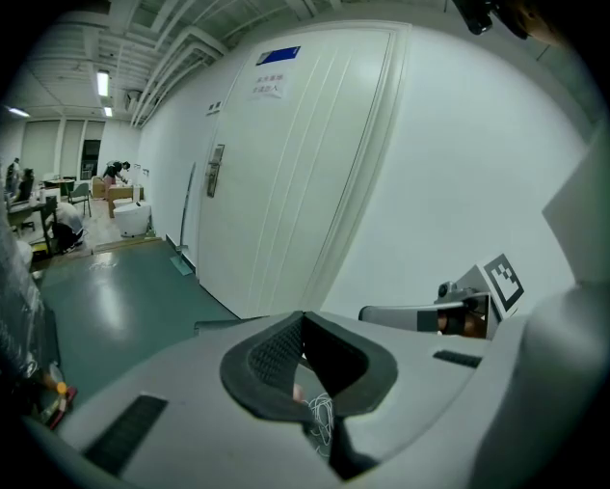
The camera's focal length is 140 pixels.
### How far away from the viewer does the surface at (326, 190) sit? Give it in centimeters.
57.2 cm

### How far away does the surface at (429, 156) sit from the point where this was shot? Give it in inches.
15.4 in

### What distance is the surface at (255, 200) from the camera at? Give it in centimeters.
70.9 cm

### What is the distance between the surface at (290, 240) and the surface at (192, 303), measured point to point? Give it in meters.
0.959 m

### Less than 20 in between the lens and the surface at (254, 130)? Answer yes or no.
no

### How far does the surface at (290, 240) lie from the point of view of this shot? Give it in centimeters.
67.5 cm

